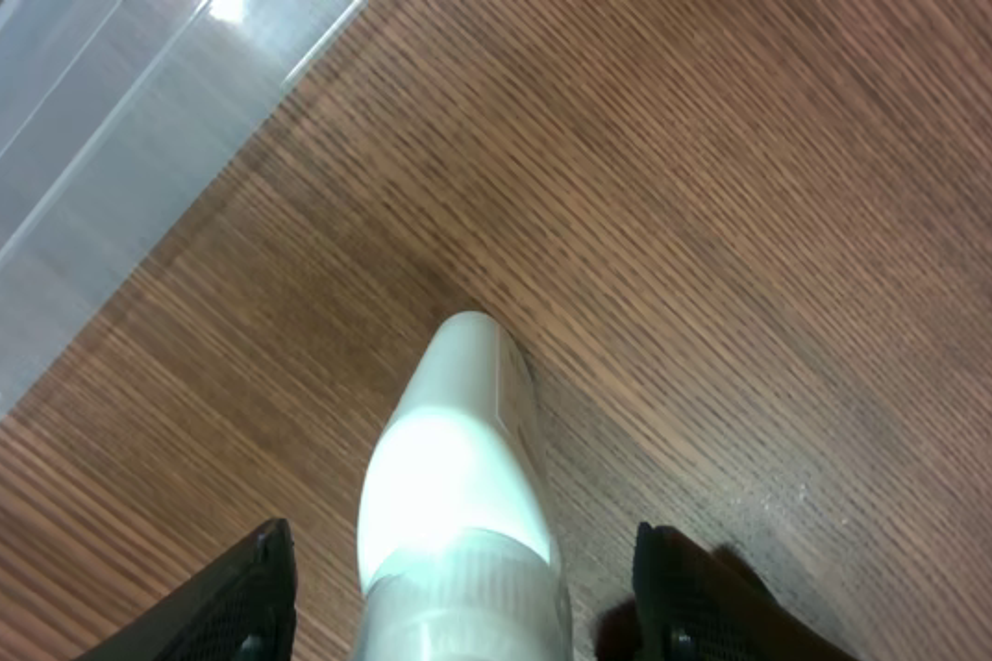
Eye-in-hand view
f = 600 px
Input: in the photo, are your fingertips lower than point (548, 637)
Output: No.
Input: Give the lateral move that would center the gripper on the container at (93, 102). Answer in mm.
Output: Approximately 110 mm to the left.
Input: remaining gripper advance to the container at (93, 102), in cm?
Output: That'd be 11 cm.
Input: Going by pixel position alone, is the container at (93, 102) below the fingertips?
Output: No.
